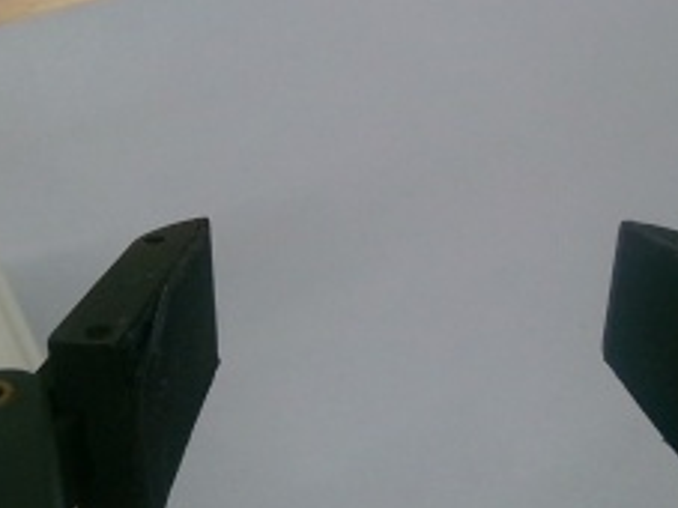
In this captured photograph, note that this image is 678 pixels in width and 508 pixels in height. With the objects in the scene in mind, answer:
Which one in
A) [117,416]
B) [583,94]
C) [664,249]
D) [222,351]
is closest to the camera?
[117,416]

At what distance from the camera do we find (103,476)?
72mm

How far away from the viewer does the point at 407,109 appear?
315 mm

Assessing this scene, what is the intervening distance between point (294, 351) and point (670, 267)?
0.568 ft

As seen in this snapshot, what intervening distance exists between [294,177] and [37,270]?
110 millimetres

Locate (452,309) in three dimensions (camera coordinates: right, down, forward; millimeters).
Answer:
(47, 23, 267)

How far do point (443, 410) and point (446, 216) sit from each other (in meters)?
0.09

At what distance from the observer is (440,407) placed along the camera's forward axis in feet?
0.81

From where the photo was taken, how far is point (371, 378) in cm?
24.7

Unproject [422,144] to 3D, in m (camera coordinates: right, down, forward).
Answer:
(0.040, -0.052, 0.306)

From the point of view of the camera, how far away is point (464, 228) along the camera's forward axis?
287 millimetres

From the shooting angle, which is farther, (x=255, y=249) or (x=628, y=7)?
(x=628, y=7)

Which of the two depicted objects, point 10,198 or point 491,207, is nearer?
point 10,198

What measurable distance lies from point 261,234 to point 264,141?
0.05 meters

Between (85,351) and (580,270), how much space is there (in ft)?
0.85

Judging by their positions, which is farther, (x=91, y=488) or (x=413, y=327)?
(x=413, y=327)

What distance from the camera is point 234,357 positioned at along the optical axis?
242 millimetres

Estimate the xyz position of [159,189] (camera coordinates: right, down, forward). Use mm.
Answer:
(-74, -27, 270)

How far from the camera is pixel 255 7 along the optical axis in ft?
1.08

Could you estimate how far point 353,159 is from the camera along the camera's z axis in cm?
29.5

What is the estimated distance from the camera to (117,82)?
29.2cm

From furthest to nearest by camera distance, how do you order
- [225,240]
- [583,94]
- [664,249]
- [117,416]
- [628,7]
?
1. [628,7]
2. [583,94]
3. [225,240]
4. [664,249]
5. [117,416]
